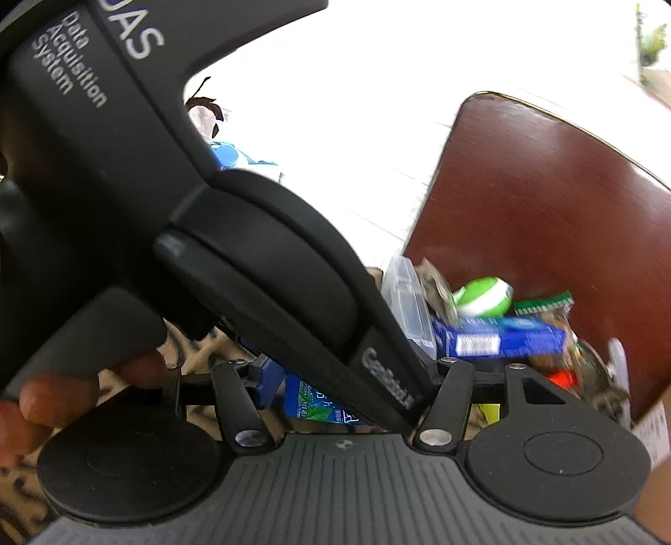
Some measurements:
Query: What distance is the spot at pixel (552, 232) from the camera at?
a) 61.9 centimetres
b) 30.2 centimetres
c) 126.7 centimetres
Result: b
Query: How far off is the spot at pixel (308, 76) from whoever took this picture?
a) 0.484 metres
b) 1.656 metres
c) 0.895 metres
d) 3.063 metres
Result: a
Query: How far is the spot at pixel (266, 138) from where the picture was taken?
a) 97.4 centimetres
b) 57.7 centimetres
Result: b
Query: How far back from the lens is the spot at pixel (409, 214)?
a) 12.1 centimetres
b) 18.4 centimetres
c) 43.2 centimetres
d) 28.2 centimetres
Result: c
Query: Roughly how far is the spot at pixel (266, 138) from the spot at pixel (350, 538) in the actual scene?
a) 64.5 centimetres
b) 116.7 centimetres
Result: a
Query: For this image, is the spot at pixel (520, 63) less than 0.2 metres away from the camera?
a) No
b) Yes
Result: a
